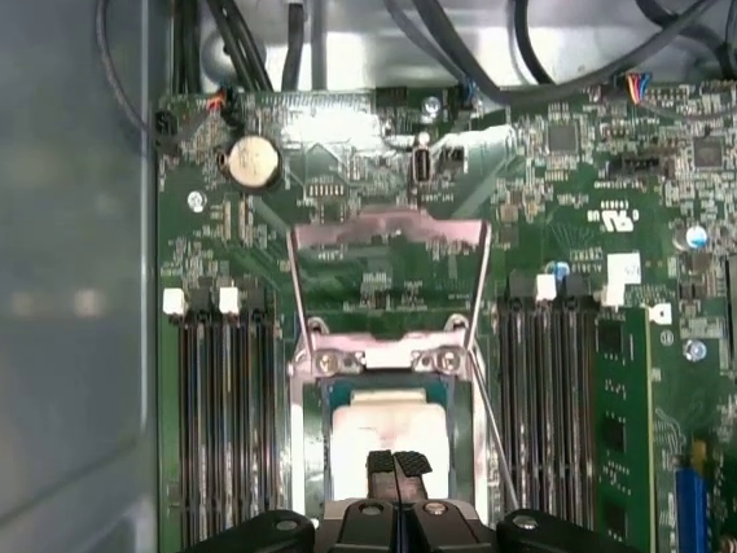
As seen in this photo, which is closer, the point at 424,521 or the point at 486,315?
the point at 424,521

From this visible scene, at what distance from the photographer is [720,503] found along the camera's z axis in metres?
0.179

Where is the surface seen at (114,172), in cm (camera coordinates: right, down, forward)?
(-8.8, -3.6, 17.5)

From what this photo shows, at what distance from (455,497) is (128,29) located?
8.41 inches

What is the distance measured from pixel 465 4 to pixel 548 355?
6.01 inches

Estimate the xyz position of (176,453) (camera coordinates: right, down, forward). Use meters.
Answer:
(-0.075, 0.069, 0.199)

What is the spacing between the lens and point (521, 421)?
0.198 metres

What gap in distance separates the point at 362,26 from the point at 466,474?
19.1 centimetres

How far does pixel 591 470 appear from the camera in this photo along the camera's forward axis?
0.194 metres

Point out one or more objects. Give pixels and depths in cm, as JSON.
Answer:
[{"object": "glossy green circuit board", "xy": [560, 180], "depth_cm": 20.5}, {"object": "cpu cover", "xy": [386, 232], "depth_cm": 19.8}]

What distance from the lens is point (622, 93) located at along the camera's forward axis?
0.206 meters

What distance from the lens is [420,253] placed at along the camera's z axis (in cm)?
20.3

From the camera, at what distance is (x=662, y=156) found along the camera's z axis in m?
0.205

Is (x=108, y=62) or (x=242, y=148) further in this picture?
(x=242, y=148)

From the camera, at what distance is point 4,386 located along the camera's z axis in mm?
120

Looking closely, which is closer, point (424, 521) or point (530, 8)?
point (424, 521)

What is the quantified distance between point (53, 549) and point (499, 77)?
22.9 cm

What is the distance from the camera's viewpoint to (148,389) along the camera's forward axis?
7.70 inches
